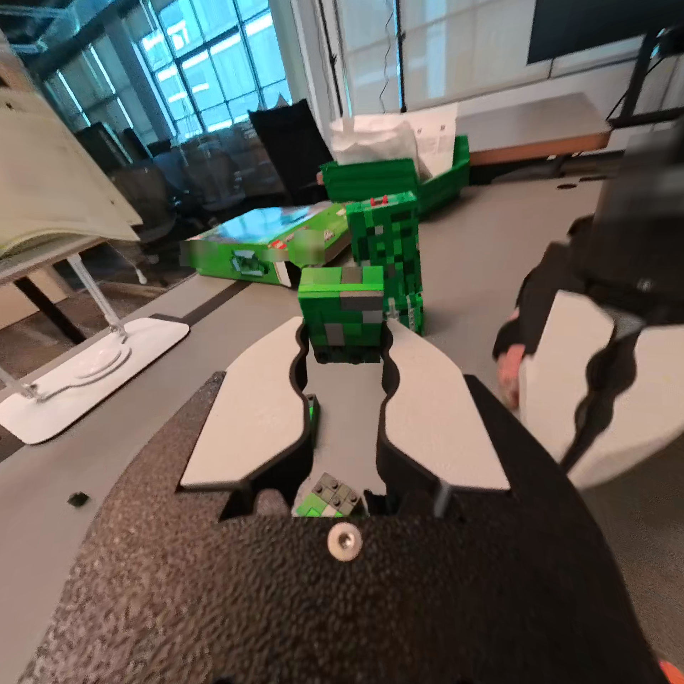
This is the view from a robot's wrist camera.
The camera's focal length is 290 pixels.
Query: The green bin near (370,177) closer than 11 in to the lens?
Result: no
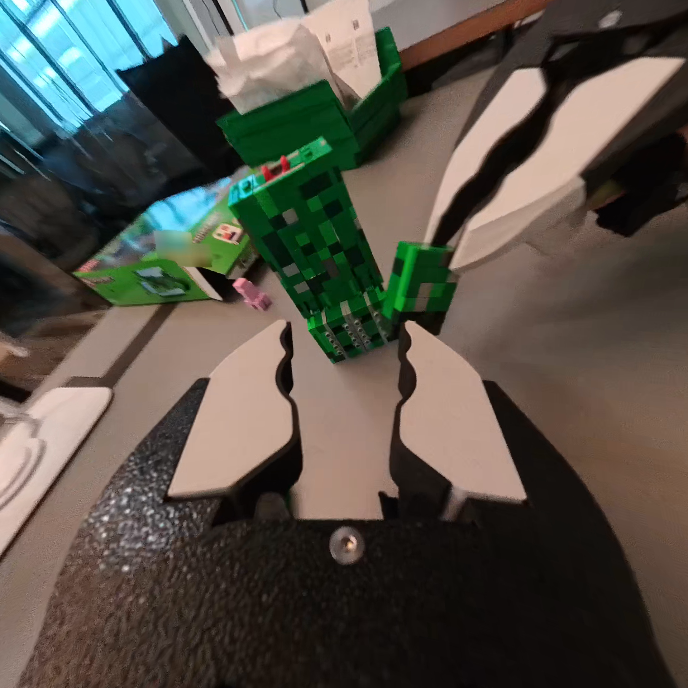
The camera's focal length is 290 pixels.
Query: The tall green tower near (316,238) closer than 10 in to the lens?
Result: yes
